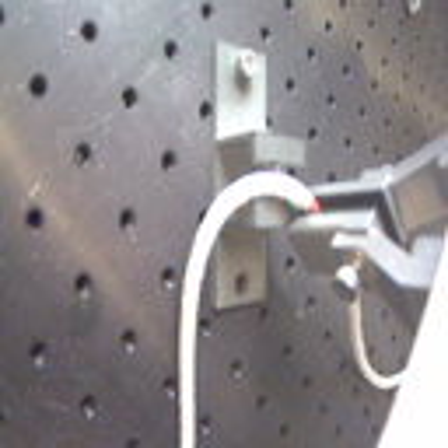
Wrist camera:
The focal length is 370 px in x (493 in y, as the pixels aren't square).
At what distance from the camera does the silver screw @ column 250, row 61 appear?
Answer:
Roughly 6.2 inches.
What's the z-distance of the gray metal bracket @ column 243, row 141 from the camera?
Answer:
Somewhere near 5.3 inches.
